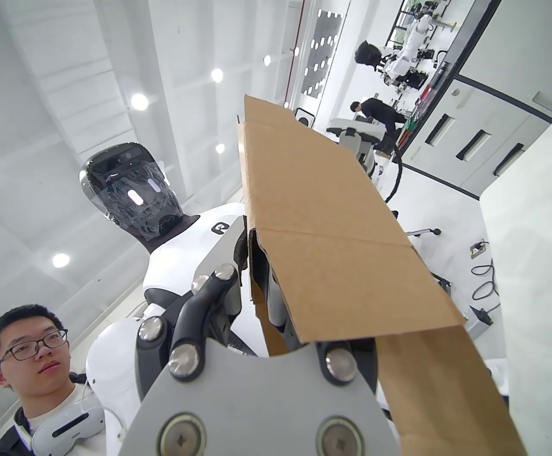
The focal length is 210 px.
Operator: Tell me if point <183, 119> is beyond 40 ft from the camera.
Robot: No
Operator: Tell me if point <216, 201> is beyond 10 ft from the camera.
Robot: Yes
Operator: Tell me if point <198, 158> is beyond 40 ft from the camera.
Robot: No
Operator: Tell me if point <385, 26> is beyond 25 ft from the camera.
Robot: No
